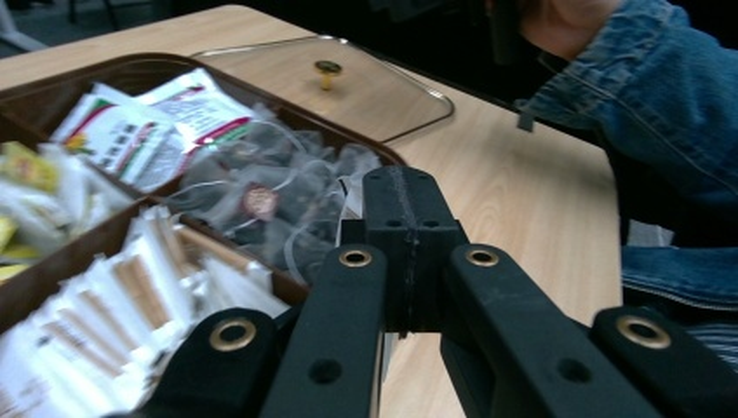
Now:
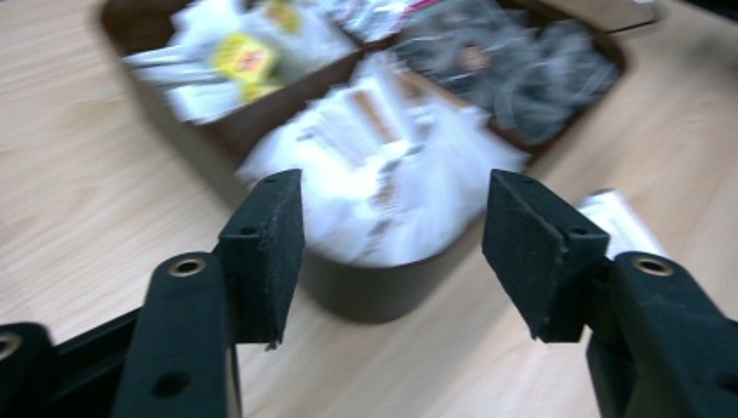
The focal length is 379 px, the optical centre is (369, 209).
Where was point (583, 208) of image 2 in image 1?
hidden
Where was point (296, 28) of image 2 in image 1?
[55, 181]
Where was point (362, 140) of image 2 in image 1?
[125, 328]
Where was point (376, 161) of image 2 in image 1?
[144, 354]
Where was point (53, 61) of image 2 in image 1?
out of view
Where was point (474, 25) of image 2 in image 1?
[263, 158]
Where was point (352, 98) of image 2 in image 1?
[119, 270]
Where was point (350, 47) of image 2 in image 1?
[123, 201]
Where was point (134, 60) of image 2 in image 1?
out of view
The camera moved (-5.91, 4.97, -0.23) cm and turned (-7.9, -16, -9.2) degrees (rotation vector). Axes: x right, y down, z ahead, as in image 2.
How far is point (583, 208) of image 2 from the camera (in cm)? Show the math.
Match in image 1: hidden, so can't triangulate
Depth by eye ~ 23.5 cm
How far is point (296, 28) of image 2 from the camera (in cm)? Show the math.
Match in image 1: (55, 181)
Lens distortion: small
With the camera's turn undone = (55, 181) rotated by (7.9, 16, 9.2) degrees = (208, 101)
Disparity in x = 208 - 296 = -88 px
Pixels from centre = 208 - 369 = -161 px
Depth = (focal length * move right - pixels from centre * move ahead) / disparity = (379 * (-5.91) - (-161) * (-0.23)) / (-88) = (-2239.89 - 37.03) / (-88) = -2276.92 / (-88) = 25.9 cm
